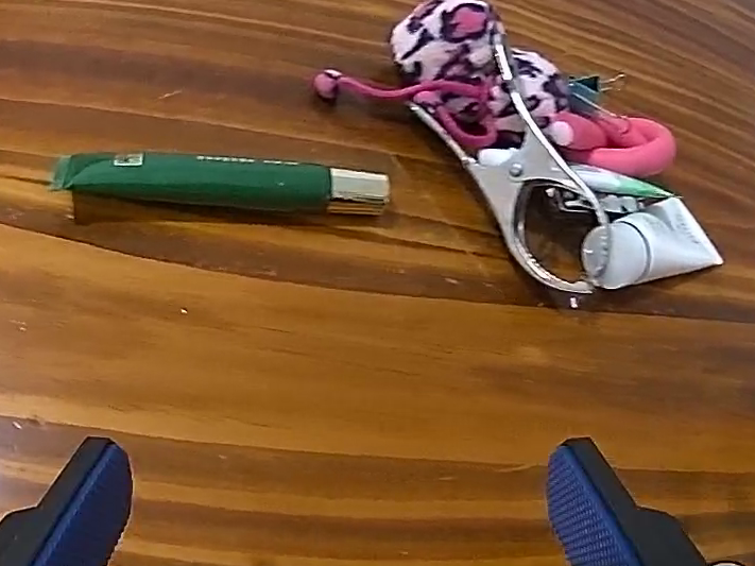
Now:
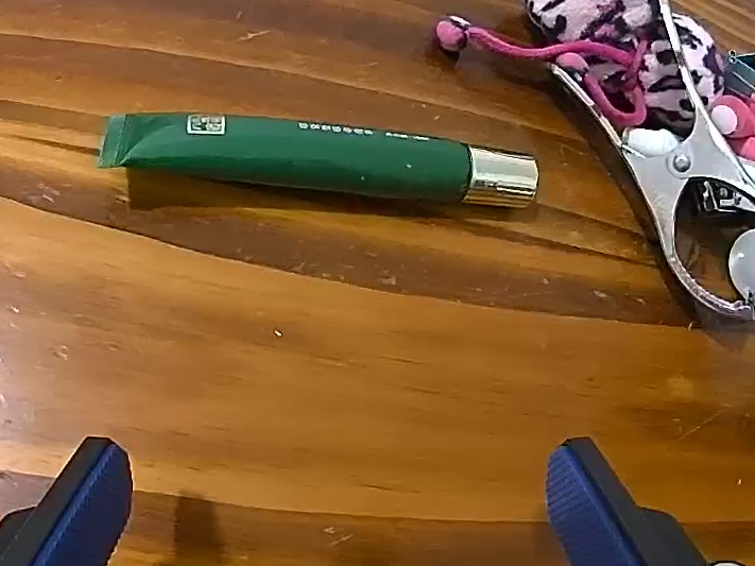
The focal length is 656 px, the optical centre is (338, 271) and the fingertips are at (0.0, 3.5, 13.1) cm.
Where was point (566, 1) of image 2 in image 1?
[420, 49]
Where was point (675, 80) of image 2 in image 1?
[513, 104]
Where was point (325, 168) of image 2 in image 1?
[216, 188]
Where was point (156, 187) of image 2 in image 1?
[92, 207]
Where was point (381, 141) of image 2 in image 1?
[261, 167]
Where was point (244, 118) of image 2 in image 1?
[158, 154]
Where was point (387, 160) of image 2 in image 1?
[264, 181]
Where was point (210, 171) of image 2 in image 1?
[130, 193]
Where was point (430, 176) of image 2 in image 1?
[297, 191]
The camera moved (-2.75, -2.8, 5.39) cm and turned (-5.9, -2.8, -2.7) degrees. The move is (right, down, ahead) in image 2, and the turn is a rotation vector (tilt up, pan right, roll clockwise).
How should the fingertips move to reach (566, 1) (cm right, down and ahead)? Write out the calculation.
Same point in image 1: (420, 49)
Lens distortion: too large to triangulate
Estimated depth ≈ 21.3 cm
Right of the camera ≈ 8.3 cm
Down from the camera ≈ -9.8 cm
Offset = (right, down, depth) - fingertips = (8.3, -9.8, 21.3) - (0.0, 3.5, 13.1) = (8.3, -13.3, 8.2) cm
Would closing now pinch that exact spot? no
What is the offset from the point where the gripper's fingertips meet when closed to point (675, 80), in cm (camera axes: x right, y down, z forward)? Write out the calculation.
Same point in image 1: (513, 104)
Lens distortion: too large to triangulate
Estimated depth ≈ 21.3 cm
Right of the camera ≈ 12.5 cm
Down from the camera ≈ -7.1 cm
Offset = (right, down, depth) - fingertips = (12.5, -7.1, 21.3) - (0.0, 3.5, 13.1) = (12.5, -10.6, 8.2) cm
Would closing now pinch that exact spot? no
